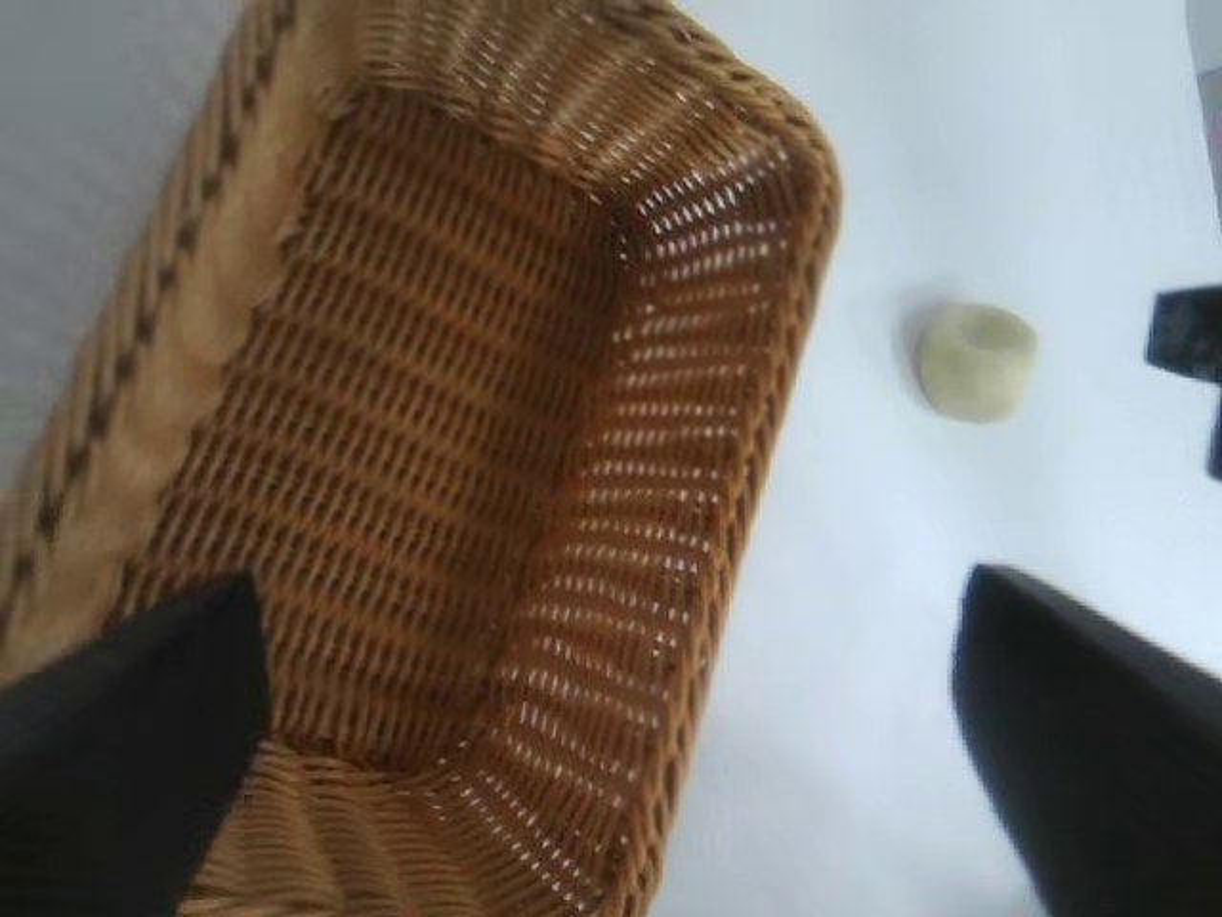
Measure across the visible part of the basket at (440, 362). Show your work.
Physical size: about 18.4 cm
Opposite edges: (78, 363), (743, 544)
Apparent size = sqrt((743 - 78)^2 + (544 - 363)^2) = 689 px
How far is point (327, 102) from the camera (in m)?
0.314
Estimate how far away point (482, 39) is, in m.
0.318
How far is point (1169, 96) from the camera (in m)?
0.592
